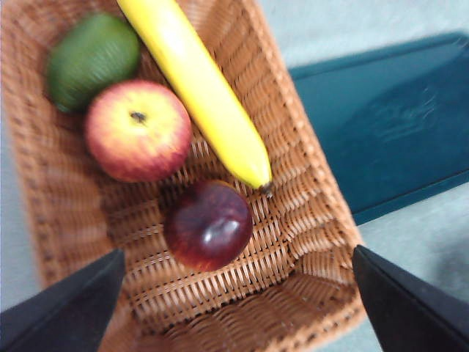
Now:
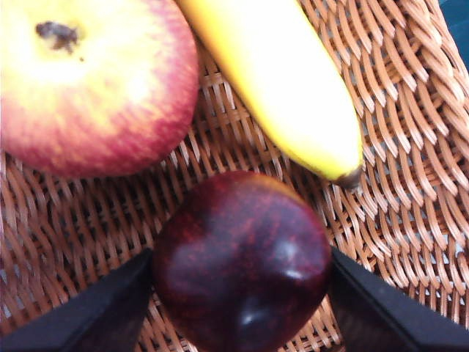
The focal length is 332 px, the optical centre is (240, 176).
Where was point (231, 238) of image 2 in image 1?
[205, 201]
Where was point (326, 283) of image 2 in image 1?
[247, 227]
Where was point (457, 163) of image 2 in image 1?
[313, 180]
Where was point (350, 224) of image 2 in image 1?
[272, 221]
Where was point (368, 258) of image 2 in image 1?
[283, 241]
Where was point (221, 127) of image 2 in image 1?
[201, 164]
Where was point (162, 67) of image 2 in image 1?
[177, 130]
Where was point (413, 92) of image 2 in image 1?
[294, 148]
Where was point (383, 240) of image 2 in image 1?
[289, 228]
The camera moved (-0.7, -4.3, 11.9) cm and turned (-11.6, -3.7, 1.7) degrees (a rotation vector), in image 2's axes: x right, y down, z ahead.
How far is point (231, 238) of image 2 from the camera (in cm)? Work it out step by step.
Match in image 1: (205, 201)
Lens distortion: small
Corrected for the turn = (205, 201) rotated by (11.6, 3.7, -1.7) degrees = (226, 134)
Parallax in y = 134 - 238 = -104 px
Pixels from centre = 134 - 176 = -42 px
Depth = (focal length · move down - pixels from centre · move ahead) / parallax = (332 · (-4.3) - (-42) · 11.9) / (-104) = (-1427.6 - (-499.8)) / (-104) = -927.8 / (-104) = 8.9 cm
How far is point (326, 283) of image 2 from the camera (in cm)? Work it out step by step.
Match in image 1: (247, 227)
Lens distortion: small
Corrected for the turn = (247, 227) rotated by (11.6, 3.7, -1.7) degrees = (269, 159)
Parallax in y = 159 - 283 = -124 px
Pixels from centre = 159 - 176 = -17 px
Depth = (focal length · move down - pixels from centre · move ahead) / parallax = (332 · (-4.3) - (-17) · 11.9) / (-124) = (-1427.6 - (-202.3)) / (-124) = -1225.3 / (-124) = 9.9 cm
